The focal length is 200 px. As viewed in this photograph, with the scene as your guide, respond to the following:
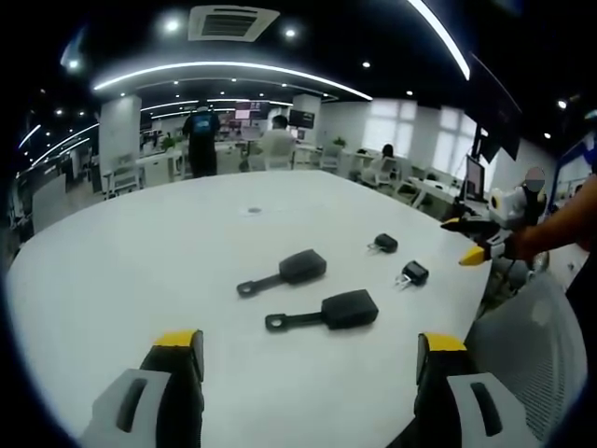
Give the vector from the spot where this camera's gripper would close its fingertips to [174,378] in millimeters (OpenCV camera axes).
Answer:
(-56, -5, -64)

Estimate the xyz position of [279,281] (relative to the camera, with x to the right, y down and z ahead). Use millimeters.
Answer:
(-47, 65, 326)

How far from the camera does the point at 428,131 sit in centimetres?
352.0

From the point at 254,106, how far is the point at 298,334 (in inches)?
229.48

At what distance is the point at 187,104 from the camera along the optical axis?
12.707ft

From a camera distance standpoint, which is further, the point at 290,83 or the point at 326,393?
the point at 290,83

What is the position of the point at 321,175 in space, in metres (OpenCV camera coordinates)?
(0.085, -0.403, 1.154)

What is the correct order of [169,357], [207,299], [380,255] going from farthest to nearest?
[380,255] > [207,299] > [169,357]

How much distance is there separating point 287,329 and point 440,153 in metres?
4.950

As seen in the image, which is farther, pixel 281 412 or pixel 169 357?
pixel 281 412

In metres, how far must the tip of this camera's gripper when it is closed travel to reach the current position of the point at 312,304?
0.180

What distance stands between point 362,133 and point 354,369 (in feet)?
19.310

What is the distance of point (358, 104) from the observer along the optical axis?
4669 millimetres

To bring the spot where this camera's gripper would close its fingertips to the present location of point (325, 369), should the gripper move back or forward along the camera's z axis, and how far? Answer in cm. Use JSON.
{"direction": "forward", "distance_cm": 8.6}

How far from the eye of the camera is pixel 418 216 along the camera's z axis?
0.764 metres

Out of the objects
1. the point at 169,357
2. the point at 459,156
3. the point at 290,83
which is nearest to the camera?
the point at 169,357

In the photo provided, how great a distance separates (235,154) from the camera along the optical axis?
297.3 centimetres

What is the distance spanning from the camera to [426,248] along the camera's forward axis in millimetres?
502

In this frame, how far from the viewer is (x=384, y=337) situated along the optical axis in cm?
24.7

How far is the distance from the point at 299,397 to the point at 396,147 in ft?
17.575

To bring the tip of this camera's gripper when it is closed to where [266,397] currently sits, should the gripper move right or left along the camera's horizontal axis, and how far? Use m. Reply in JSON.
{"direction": "left", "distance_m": 0.047}

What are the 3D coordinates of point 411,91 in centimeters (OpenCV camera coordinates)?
(255.1, -370.4, 328.6)

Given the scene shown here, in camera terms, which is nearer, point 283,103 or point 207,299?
point 207,299

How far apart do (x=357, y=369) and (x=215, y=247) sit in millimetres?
341

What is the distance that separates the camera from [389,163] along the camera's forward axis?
10.310 ft

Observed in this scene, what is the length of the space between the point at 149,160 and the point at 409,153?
5.259 metres

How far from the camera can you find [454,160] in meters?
3.250
